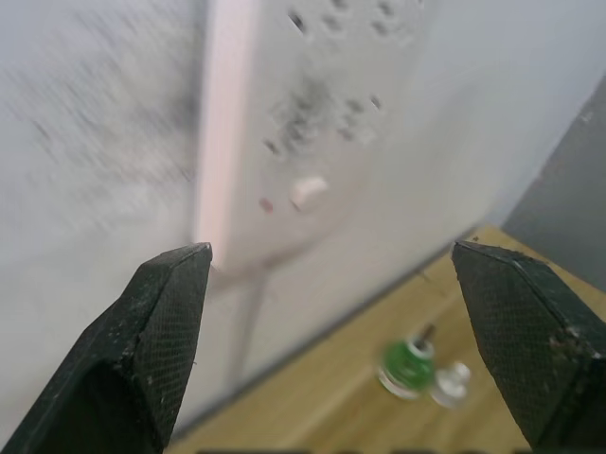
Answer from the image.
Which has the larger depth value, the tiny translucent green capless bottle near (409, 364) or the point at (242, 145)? the tiny translucent green capless bottle near (409, 364)
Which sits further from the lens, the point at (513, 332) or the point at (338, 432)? the point at (338, 432)
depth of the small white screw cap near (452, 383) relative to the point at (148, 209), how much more 18.6 cm
